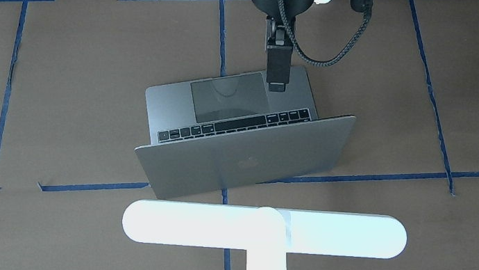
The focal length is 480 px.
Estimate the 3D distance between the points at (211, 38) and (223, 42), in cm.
2.7
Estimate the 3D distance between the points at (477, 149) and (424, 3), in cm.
33.6
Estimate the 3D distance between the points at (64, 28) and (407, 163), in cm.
71.2
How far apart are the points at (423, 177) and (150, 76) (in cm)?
53.8
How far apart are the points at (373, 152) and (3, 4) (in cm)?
78.8
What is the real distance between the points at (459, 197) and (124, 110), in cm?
62.2
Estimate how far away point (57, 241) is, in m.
0.782
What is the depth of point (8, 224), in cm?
79.0
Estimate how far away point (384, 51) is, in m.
0.963
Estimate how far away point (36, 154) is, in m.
0.842
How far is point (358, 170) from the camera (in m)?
0.854
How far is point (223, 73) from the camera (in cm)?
92.2
